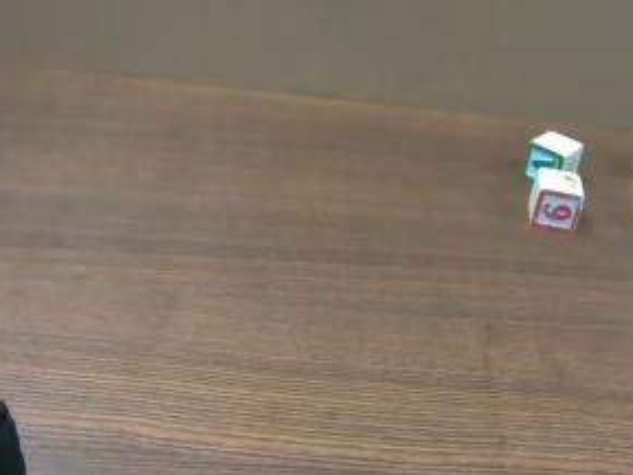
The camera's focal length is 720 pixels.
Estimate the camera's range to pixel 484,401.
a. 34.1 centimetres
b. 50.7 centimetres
a

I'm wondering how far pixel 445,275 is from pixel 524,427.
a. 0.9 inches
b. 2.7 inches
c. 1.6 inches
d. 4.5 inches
d

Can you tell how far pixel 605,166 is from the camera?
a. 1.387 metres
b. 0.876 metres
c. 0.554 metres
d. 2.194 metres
c

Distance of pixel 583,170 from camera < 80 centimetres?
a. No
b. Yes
b

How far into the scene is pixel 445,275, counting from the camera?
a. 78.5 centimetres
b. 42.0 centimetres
b

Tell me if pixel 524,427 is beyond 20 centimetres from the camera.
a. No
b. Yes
b

